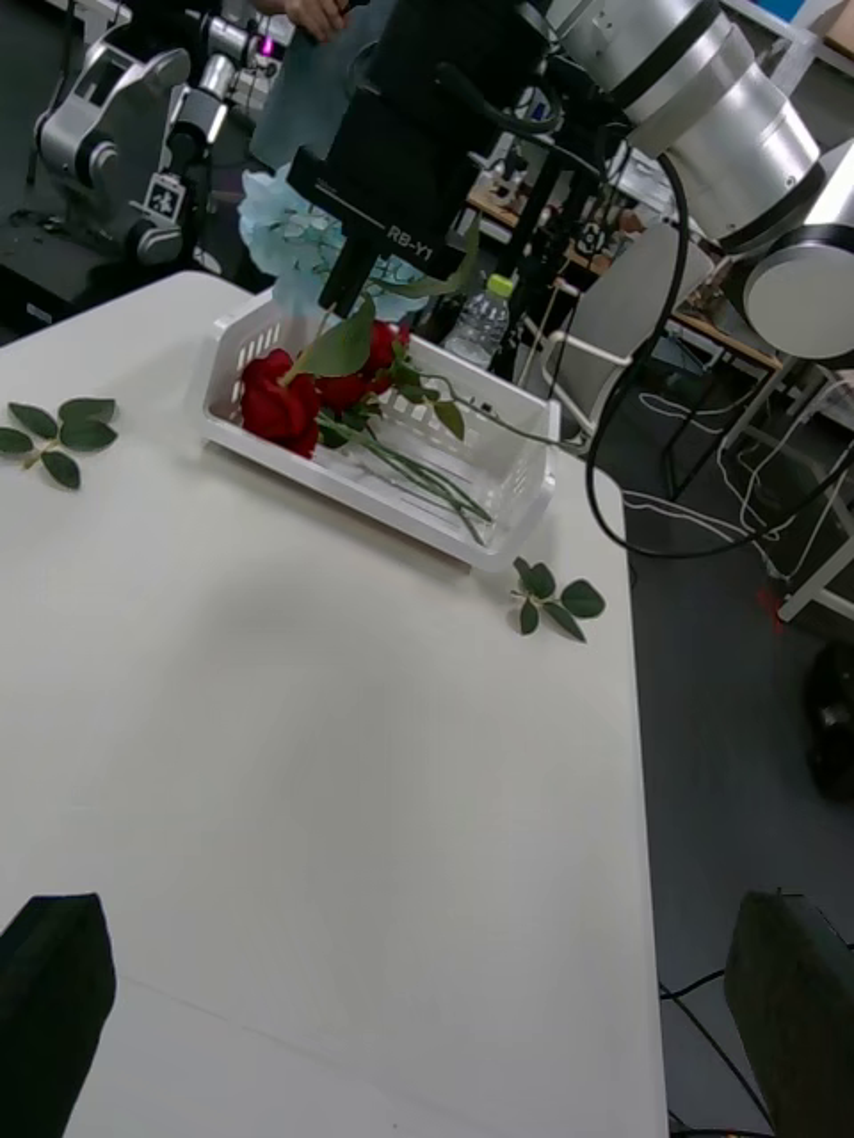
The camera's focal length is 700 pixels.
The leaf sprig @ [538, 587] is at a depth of seventy-six centimetres.
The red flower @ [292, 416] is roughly eight centimetres across.
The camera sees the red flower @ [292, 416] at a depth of seventy centimetres.
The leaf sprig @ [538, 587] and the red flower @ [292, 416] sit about thirty-one centimetres from each other.
